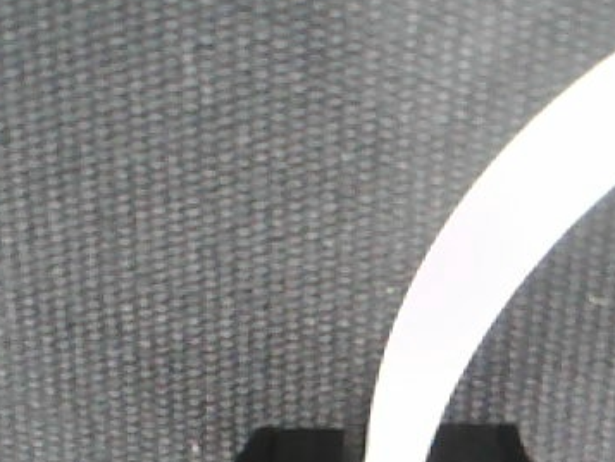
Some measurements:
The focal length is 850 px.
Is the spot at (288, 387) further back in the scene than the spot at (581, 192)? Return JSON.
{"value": true}

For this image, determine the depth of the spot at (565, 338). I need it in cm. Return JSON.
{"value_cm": 11.6}

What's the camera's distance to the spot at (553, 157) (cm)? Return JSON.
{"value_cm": 9.8}

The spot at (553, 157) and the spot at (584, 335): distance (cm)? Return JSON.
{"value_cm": 3.0}

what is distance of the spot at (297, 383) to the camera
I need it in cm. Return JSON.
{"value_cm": 12.5}

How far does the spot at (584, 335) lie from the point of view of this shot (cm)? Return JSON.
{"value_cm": 11.5}

